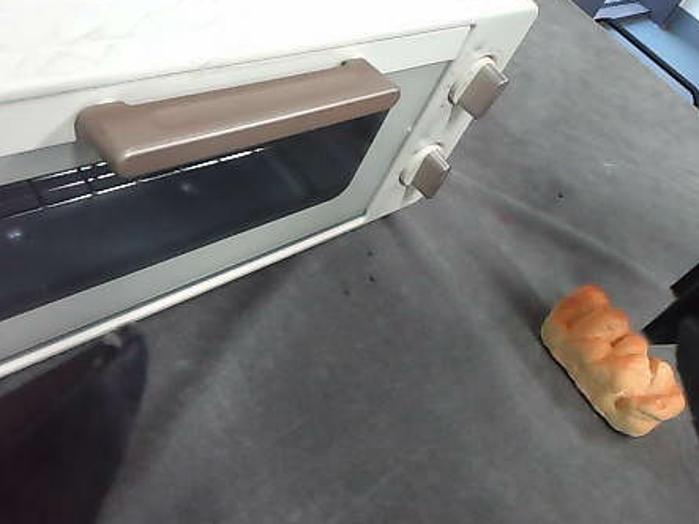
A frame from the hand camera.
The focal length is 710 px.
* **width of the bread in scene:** 6 centimeters.
